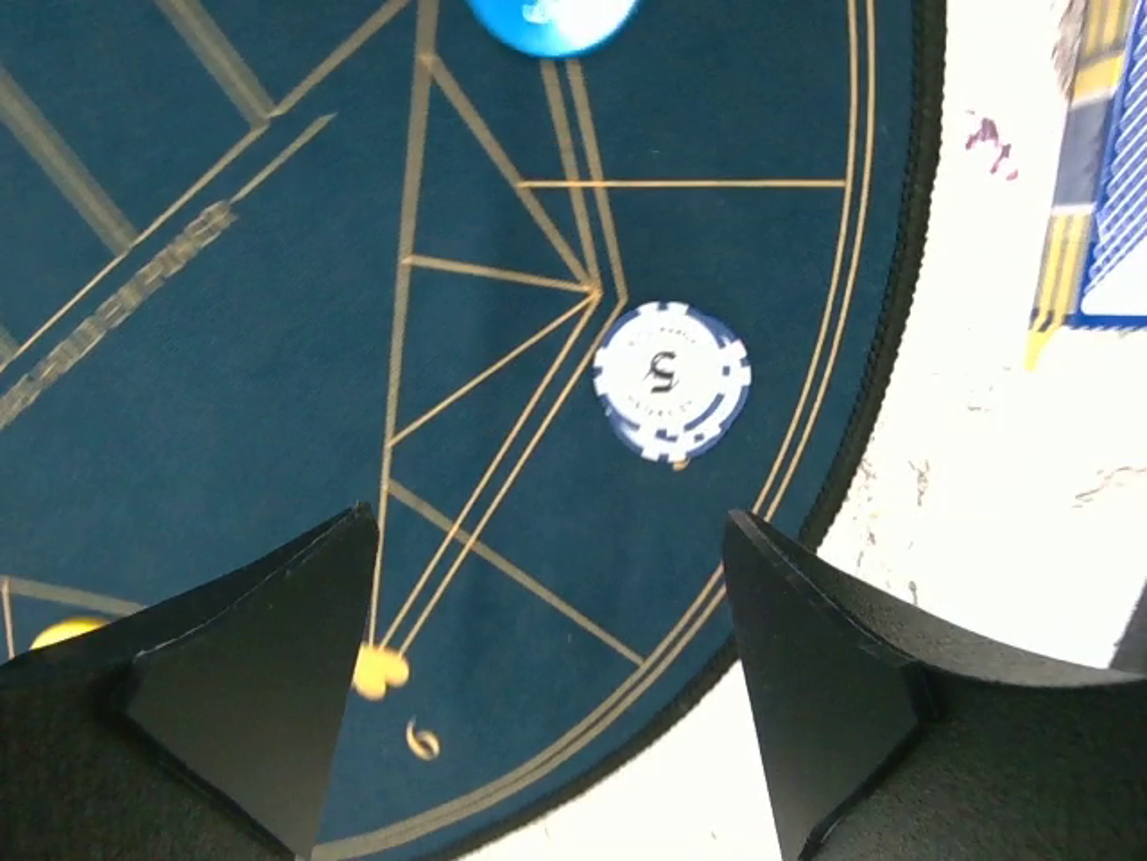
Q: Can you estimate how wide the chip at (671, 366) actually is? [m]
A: 0.047 m
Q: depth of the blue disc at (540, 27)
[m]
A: 0.190 m
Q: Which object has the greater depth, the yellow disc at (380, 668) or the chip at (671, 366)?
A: the yellow disc
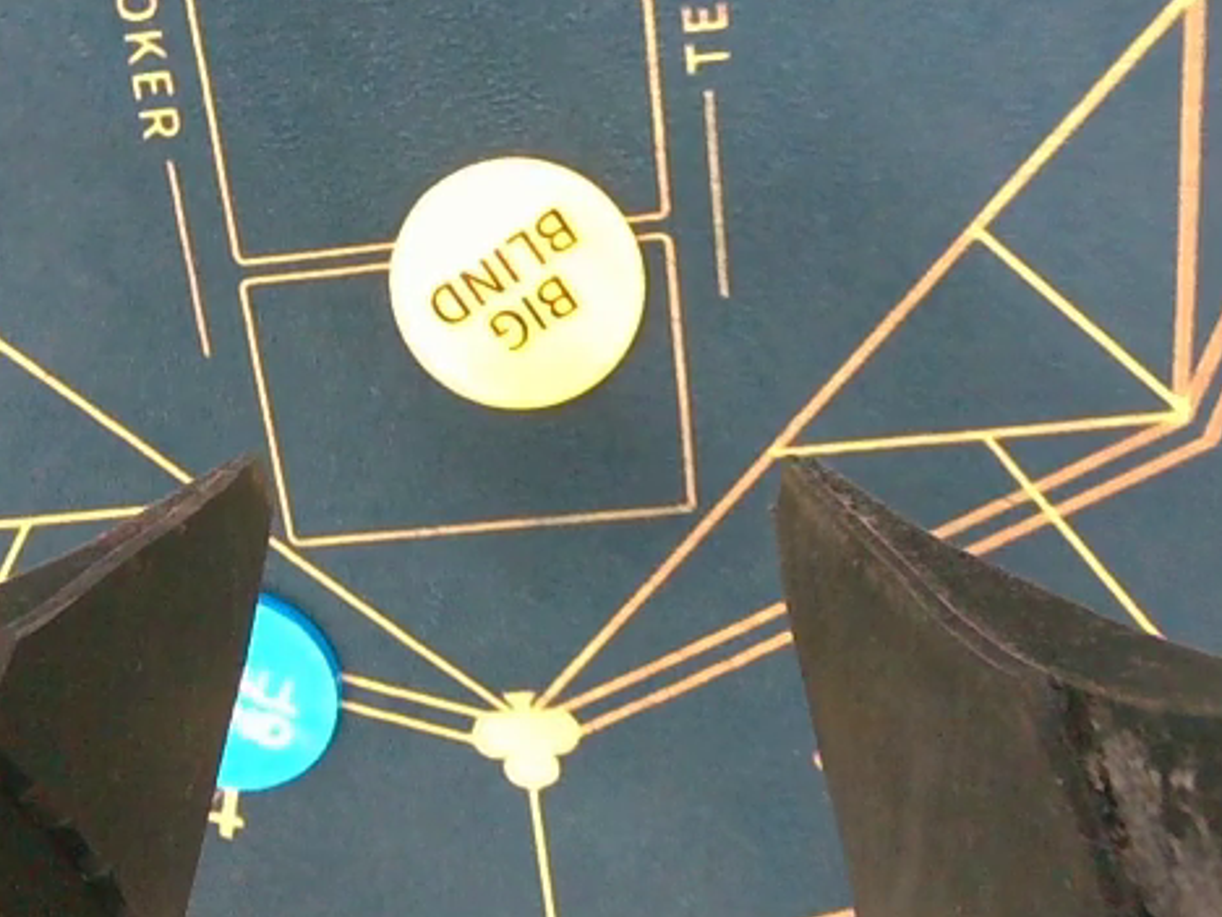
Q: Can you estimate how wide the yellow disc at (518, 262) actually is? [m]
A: 0.051 m
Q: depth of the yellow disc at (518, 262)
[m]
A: 0.203 m
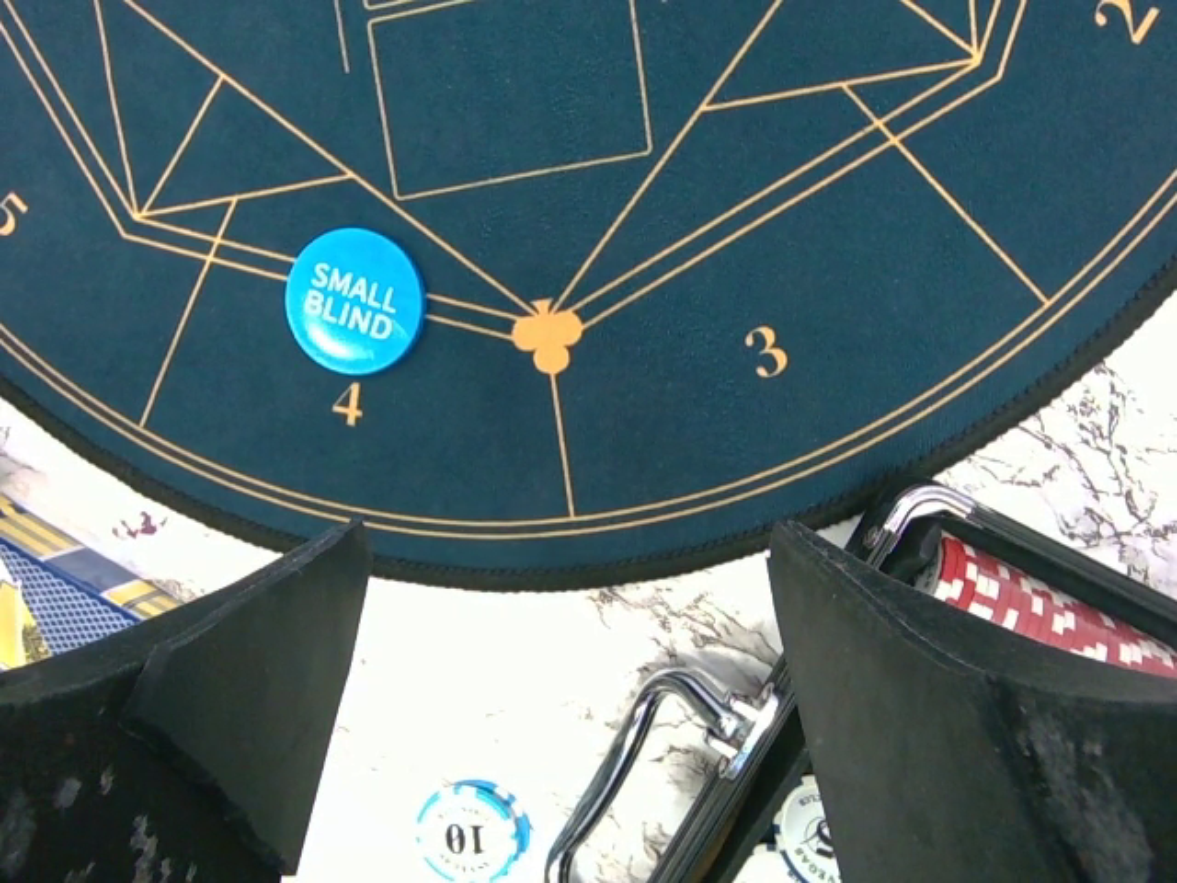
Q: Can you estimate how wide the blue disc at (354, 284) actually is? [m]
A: 0.050 m
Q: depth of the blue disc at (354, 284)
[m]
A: 0.248 m
